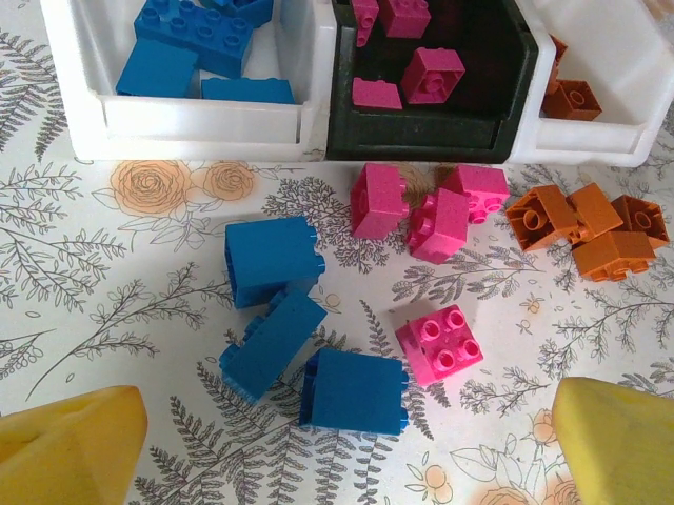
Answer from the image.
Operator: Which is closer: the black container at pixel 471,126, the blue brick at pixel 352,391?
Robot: The blue brick.
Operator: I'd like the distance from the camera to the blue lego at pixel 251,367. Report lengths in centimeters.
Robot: 16.6 cm.
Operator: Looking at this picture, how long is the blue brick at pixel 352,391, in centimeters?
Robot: 4.4 cm.
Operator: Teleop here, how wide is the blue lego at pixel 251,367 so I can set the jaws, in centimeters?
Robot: 2.4 cm.
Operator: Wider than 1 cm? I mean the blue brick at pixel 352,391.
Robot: Yes.
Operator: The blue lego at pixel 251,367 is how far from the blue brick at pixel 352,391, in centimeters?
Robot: 4.3 cm.
